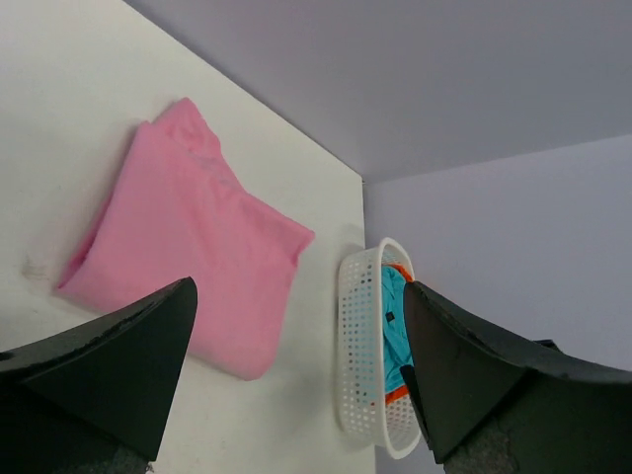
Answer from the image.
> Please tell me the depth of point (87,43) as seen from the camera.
12.6 inches.
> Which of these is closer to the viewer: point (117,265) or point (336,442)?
Point (117,265).
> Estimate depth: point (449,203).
31.9 inches.
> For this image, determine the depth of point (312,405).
22.3 inches.
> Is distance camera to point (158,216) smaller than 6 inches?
No.
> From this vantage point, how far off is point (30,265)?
10.5 inches.
